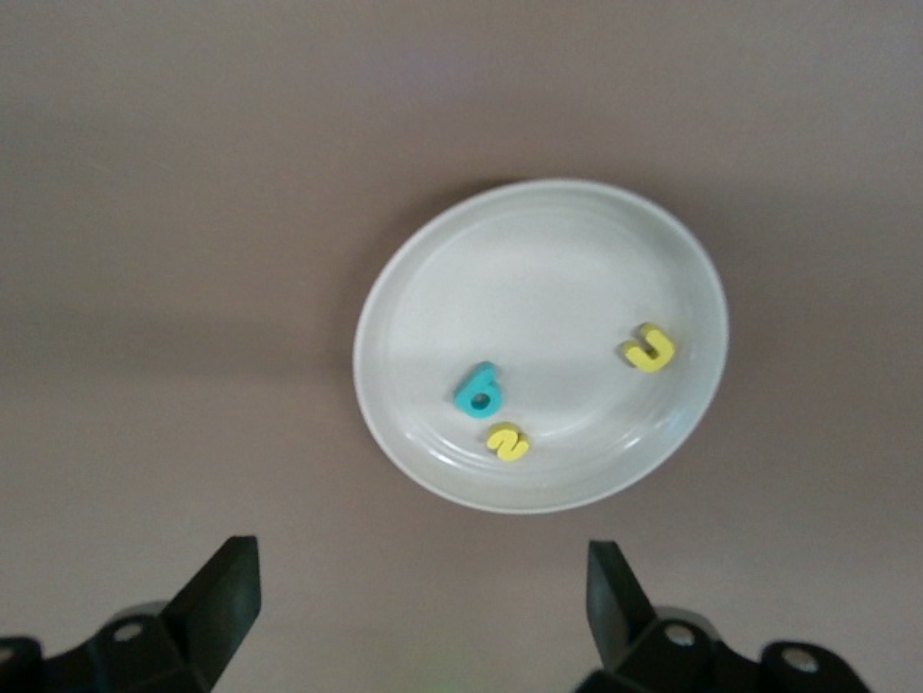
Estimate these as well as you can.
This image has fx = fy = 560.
What's the distance from my viewpoint to the cream-beige plate at column 548, row 246? No need to be exact. -> Approximately 29 cm.
Before I pick it up, is the cream-beige plate at column 548, row 246 wider than 10 cm? (Y/N) -> Y.
